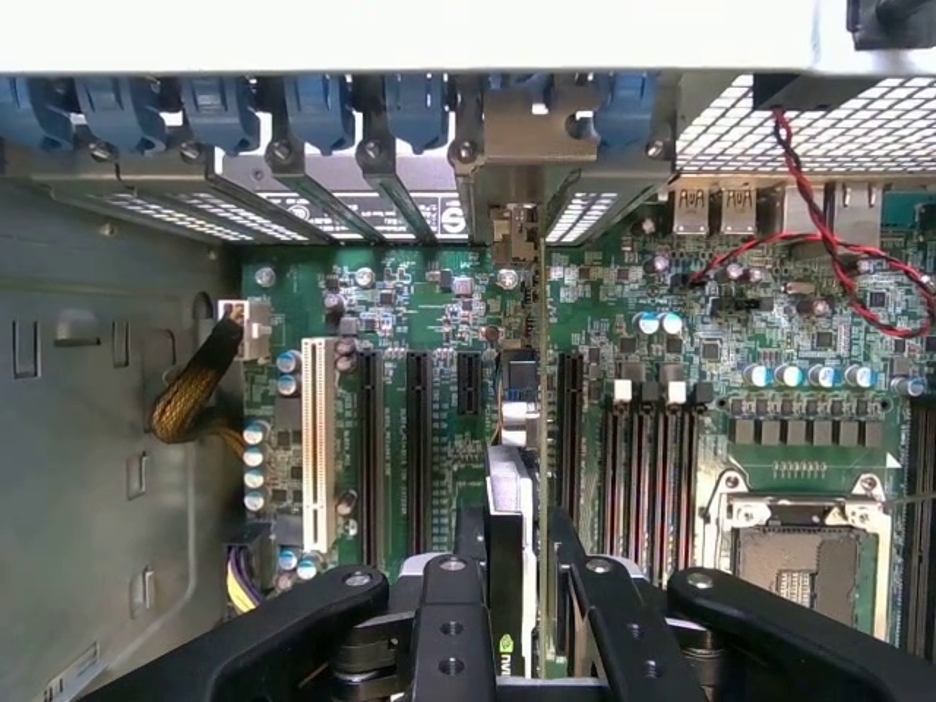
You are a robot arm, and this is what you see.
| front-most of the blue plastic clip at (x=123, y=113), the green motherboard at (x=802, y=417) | the blue plastic clip |
